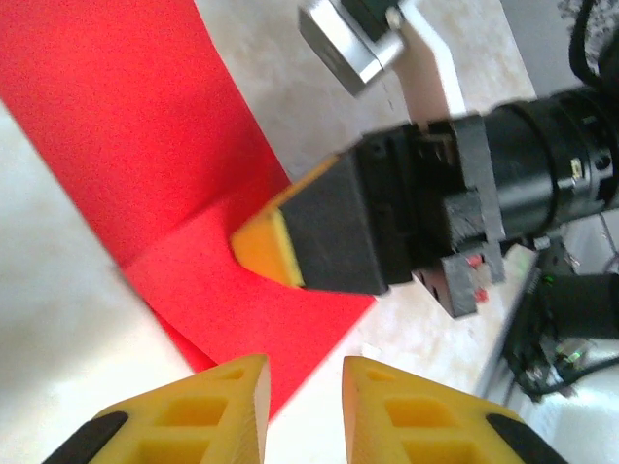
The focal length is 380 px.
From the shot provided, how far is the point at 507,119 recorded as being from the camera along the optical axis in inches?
6.12

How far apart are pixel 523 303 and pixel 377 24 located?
0.329 metres

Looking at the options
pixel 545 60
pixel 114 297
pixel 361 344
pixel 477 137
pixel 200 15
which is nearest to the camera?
pixel 477 137

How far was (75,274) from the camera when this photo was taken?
137 mm

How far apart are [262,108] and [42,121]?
0.338 ft

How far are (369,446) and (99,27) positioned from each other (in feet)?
0.596

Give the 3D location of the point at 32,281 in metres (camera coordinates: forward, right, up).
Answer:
(0.129, -0.095, -0.017)

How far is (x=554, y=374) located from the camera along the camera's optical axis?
38.5 centimetres

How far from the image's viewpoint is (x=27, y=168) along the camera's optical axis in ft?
0.437

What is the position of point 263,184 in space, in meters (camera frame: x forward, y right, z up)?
(0.198, -0.024, 0.025)

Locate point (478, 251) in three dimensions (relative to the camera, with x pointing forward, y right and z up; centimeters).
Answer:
(12.9, 5.7, -0.7)

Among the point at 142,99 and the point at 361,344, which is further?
the point at 361,344

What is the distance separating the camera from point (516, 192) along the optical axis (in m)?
0.146

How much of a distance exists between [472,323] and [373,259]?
0.202m

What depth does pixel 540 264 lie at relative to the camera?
0.415 metres

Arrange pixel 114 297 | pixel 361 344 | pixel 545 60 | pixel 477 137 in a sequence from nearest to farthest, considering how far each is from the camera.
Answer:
pixel 477 137 < pixel 114 297 < pixel 361 344 < pixel 545 60

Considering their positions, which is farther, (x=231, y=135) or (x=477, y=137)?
(x=231, y=135)

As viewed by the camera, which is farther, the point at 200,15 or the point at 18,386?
the point at 200,15

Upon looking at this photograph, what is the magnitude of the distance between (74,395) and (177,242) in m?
0.067

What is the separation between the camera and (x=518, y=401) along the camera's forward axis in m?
0.340

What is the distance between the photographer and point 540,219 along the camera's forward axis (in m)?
0.154

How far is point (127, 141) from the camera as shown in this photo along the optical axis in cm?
15.7

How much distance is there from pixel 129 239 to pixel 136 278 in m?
0.016
